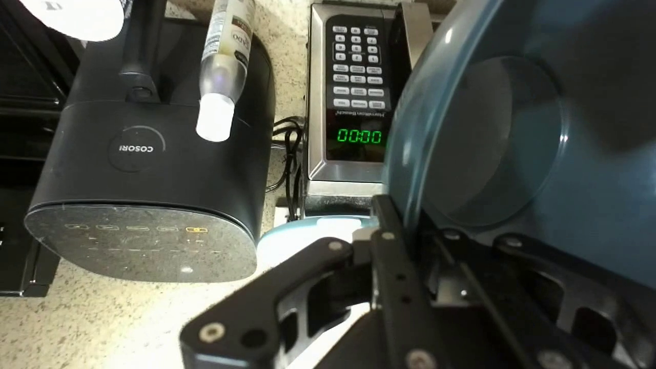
1. How far does the camera sit from point [195, 91], in mm? Tell me briefly.
That's 460 mm.
2. Quick check: how far is point [166, 59] from point [36, 275], in mm? Tell me briefly.
Roughly 361 mm.
3. how far away is point [36, 275] from the camera in this shot
Report lengths in mm. Tell me briefly.
Maybe 534 mm.
4. When you look at this picture and think about how far things are from the camera, which would you say is nearer, point [166, 59] or point [98, 319]? Tell me briefly.
It's point [166, 59].
